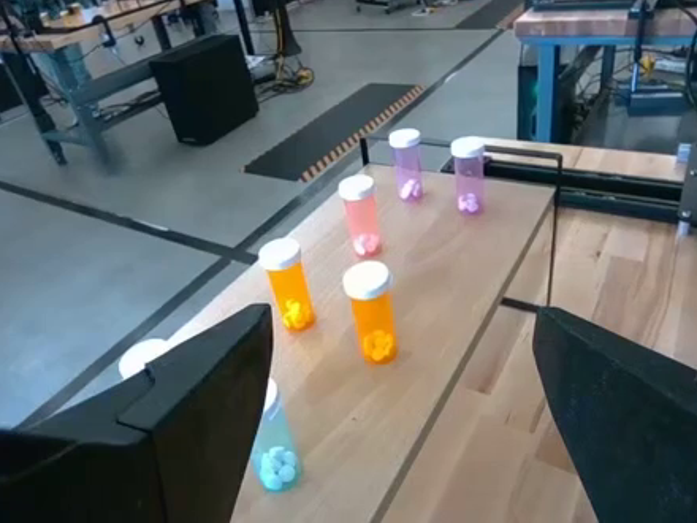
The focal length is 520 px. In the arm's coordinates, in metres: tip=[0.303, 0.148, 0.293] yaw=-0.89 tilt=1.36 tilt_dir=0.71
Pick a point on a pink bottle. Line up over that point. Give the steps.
Pink bottle: at (468, 145)
Where the gripper would land: below the picture
Error right in the picture ~ 0.057 m
Error up in the picture ~ 0.310 m
Picture right, in the arm's axes = (cos(yaw), sin(yaw)) = (cos(-0.89), sin(-0.89)) = (0.629, -0.777)
Picture up, in the arm's axes = (-sin(yaw), cos(yaw)) = (0.777, 0.629)
Move = error right * picture right + error up * picture up = 0.057 * (0.629, -0.777) + 0.310 * (0.777, 0.629) = (0.277, 0.151) m
Target = tip + move = (0.303, 0.148) + (0.277, 0.151) = (0.580, 0.299) m
Distance to move = sqrt(0.277**2 + 0.151**2) = 0.315 m
Lined up before moving (within 0.02 m)? 0.315 >= 0.02, so no
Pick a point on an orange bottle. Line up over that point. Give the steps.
Orange bottle: at (366, 278)
Where the gripper would land: below the picture
Error right in the picture ~ -0.025 m
Error up in the picture ~ 0.152 m
Picture right, in the arm's axes = (cos(yaw), sin(yaw)) = (cos(-0.89), sin(-0.89)) = (0.629, -0.777)
Picture up, in the arm's axes = (-sin(yaw), cos(yaw)) = (0.777, 0.629)
Move = error right * picture right + error up * picture up = -0.025 * (0.629, -0.777) + 0.152 * (0.777, 0.629) = (0.102, 0.115) m
Target = tip + move = (0.303, 0.148) + (0.102, 0.115) = (0.405, 0.263) m
Distance to move = sqrt(0.102**2 + 0.115**2) = 0.154 m
Lined up before moving (within 0.02 m)? 0.154 >= 0.02, so no
